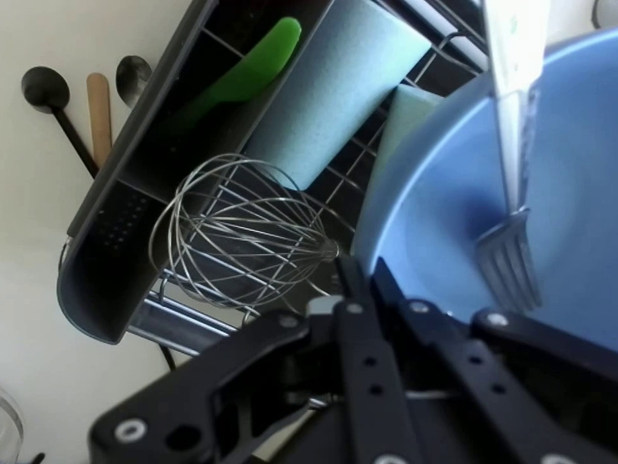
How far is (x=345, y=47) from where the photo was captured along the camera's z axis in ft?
0.96

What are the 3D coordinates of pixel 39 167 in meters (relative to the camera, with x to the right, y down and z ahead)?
(-0.238, -0.057, 0.401)

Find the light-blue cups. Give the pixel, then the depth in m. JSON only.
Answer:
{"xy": [340, 93], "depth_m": 0.311}

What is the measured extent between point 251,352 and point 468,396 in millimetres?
46

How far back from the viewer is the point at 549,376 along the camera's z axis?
0.11 meters

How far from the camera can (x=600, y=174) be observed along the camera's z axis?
197mm

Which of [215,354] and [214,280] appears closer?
[215,354]

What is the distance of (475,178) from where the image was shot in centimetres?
19.2

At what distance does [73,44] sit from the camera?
0.37 meters

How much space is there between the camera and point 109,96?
391mm

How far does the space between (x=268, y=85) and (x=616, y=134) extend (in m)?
0.17

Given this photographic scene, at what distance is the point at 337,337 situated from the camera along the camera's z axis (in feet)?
0.36

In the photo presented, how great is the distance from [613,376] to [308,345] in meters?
0.07

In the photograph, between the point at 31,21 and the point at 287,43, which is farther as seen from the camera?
the point at 31,21

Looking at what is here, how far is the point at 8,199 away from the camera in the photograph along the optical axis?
15.96 inches

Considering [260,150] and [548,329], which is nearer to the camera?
[548,329]

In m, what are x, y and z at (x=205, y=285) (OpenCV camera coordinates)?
(-0.099, 0.051, 0.442)

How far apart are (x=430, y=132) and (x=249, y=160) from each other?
0.19m
